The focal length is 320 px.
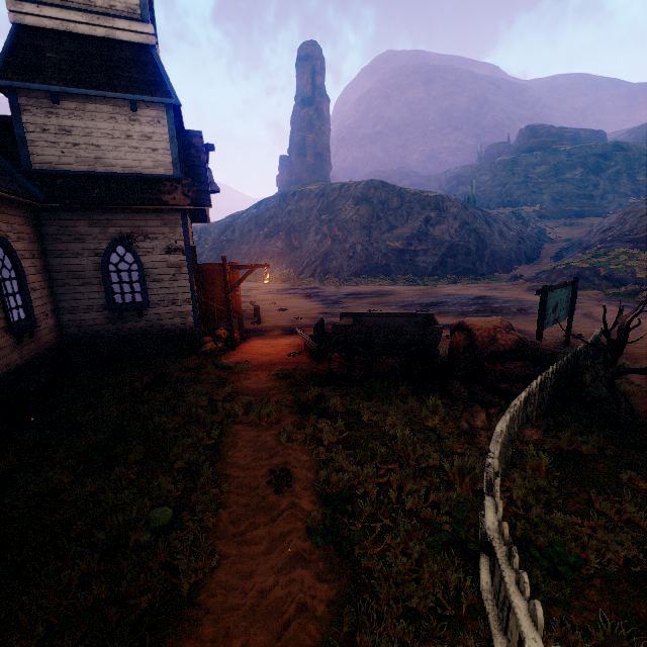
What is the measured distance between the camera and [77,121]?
9172mm

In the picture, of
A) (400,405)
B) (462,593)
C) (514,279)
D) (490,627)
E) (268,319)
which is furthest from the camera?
(514,279)

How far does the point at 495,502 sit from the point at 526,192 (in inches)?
2673

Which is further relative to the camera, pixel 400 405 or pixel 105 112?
pixel 105 112

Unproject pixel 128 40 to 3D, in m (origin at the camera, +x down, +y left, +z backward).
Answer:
(-8.21, 5.65, -9.40)

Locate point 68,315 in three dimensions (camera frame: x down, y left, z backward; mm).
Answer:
(-235, 7897, -10008)

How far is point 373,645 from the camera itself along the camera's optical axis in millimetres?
2938

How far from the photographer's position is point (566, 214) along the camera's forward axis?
51.2m

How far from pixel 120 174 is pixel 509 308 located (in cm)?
1874

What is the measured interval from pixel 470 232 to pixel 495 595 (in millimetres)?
39035

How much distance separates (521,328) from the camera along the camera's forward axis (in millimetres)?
13844

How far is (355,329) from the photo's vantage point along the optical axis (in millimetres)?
8250

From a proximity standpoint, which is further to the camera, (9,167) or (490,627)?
(9,167)

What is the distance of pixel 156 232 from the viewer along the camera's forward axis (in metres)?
10.3

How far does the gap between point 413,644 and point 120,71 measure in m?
13.7

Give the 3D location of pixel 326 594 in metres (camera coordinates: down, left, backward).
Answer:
(2.83, -0.03, -3.37)

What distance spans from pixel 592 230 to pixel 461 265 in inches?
526

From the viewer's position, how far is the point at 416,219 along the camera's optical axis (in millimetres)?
37719

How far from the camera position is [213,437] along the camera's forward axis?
20.3 ft

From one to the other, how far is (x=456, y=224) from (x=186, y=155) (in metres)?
32.8

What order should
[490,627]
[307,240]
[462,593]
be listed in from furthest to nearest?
[307,240], [462,593], [490,627]

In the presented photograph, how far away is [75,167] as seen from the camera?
9.38 m

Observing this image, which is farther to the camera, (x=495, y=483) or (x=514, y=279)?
(x=514, y=279)
